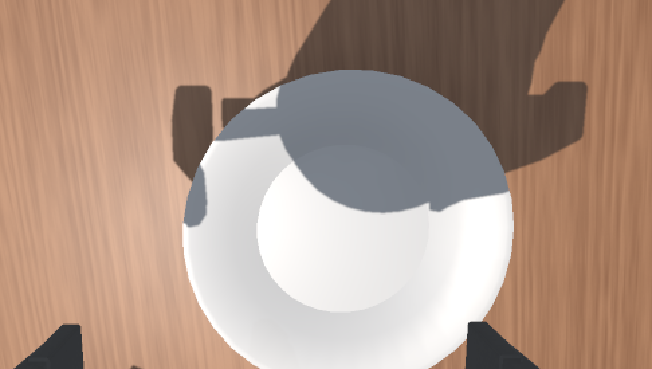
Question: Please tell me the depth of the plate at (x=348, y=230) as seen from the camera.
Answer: Roughly 220 mm.

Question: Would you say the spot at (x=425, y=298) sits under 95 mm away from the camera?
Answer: No.

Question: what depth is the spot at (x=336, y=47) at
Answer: 210 mm or so.

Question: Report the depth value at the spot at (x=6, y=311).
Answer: Approximately 208 mm.

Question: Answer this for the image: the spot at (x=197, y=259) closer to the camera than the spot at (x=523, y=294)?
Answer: Yes.

